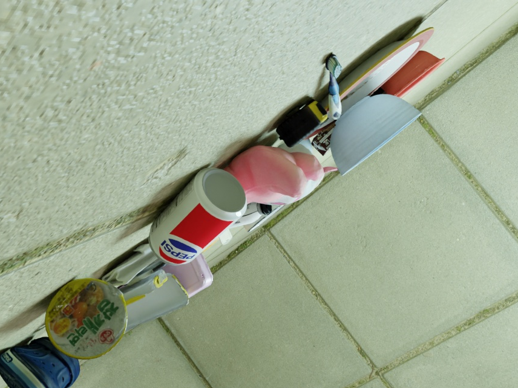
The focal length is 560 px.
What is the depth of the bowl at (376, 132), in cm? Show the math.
Endpoints: (336, 167), (414, 106)
Physical size ≈ 15.4 cm
Apparent size = sqrt((414 - 336)^2 + (167 - 106)^2) = 99 px
Distance = focal length * physical size / apparent size = 560 * 15.4 / 99 = 87.1 cm
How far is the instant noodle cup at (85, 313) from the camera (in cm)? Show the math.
Endpoints: (44, 320), (127, 319)
Physical size ≈ 10.9 cm
Apparent size = sqrt((127 - 44)^2 + (320 - 319)^2) = 83 px
Distance = focal length * physical size / apparent size = 560 * 10.9 / 83 = 73.5 cm
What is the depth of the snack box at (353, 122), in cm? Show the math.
Endpoints: (321, 155), (392, 95)
Physical size ≈ 16.0 cm
Apparent size = sqrt((392 - 321)^2 + (155 - 95)^2) = 93 px
Distance = focal length * physical size / apparent size = 560 * 16.0 / 93 = 96.3 cm
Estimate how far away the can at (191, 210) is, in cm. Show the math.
Endpoints: (157, 257), (236, 178)
Physical size ≈ 13.4 cm
Apparent size = sqrt((236 - 157)^2 + (257 - 178)^2) = 112 px
Distance = focal length * physical size / apparent size = 560 * 13.4 / 112 = 67.0 cm
